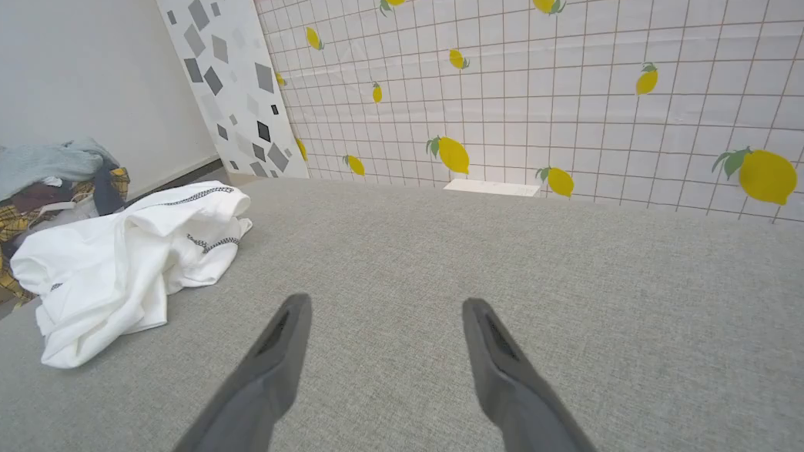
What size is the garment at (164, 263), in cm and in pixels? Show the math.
Actual size ~ 18.5 cm
Opposite edges: (40, 305), (241, 237)
Size in the image = sqrt((241 - 40)**2 + (305 - 237)**2) = 212 px
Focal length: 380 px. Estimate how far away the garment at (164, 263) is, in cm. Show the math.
Distance from the camera = focal length * actual size / size in the image = 380 * 18.5 / 212 = 33.2 cm
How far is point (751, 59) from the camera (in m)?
0.537
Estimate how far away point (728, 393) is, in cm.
16.5
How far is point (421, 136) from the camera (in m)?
0.970
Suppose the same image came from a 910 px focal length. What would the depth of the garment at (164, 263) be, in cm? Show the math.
Distance from the camera = focal length * actual size / size in the image = 910 * 18.5 / 212 = 79.4 cm
